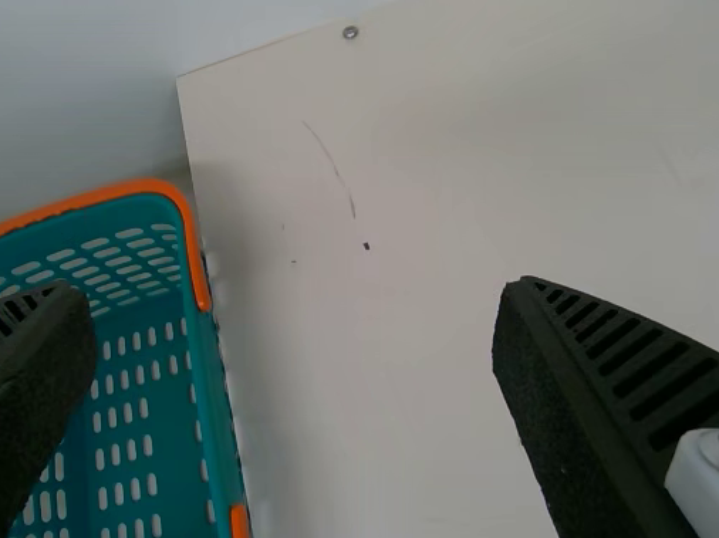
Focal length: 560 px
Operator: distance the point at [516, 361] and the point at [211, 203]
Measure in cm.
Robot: Roughly 38.8cm
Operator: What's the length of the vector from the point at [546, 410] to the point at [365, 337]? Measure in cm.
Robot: Roughly 31.0cm
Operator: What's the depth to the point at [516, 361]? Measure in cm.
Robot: Roughly 10.6cm
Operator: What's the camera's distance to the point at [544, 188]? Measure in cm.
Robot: Roughly 41.5cm
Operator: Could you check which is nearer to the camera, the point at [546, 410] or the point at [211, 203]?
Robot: The point at [546, 410]
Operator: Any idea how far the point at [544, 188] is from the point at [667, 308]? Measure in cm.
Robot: Roughly 11.6cm
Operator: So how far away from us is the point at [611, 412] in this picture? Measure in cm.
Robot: Roughly 8.0cm
